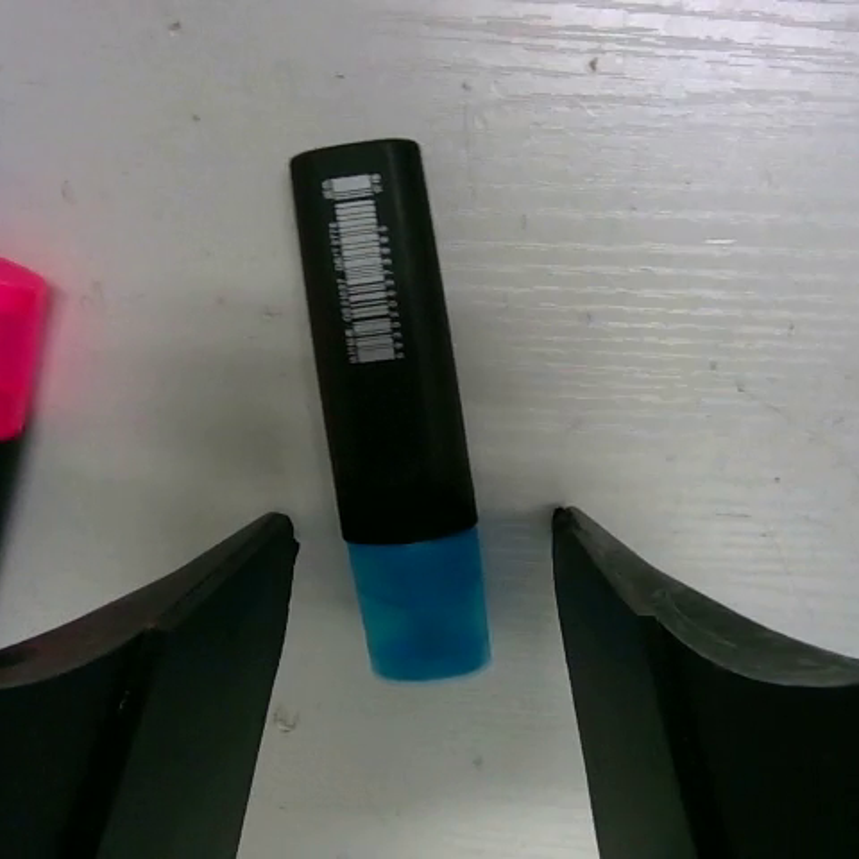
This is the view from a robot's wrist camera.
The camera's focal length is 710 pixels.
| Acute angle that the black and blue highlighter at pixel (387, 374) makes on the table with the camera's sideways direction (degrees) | 82 |
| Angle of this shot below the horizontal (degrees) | 74 |
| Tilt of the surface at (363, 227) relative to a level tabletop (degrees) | 6 |
